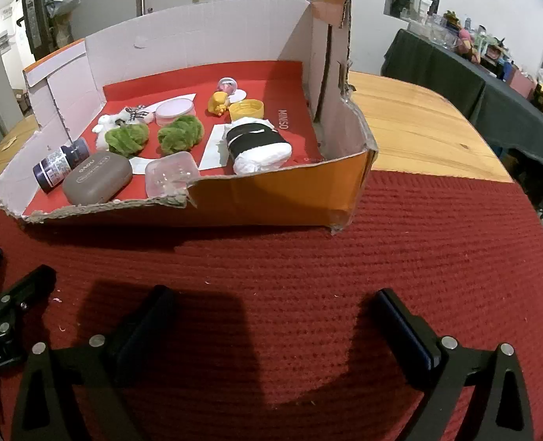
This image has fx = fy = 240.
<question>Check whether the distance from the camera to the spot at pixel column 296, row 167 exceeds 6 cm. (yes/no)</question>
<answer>Yes</answer>
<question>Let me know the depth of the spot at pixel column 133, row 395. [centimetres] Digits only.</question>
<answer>7.8</answer>
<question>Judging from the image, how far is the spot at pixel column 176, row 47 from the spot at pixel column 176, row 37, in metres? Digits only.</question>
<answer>0.013</answer>
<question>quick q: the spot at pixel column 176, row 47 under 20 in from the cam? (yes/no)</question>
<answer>Yes</answer>
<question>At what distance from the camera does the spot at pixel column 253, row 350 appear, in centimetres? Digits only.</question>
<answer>9.6</answer>
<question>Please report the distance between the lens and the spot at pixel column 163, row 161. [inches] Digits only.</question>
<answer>5.6</answer>
